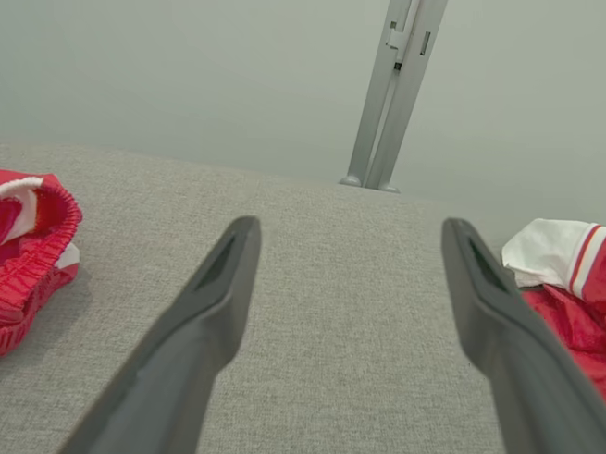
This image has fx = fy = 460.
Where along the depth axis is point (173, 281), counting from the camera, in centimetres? around 29.7 cm
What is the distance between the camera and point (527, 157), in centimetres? around 77.8 cm
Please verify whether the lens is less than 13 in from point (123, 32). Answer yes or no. no
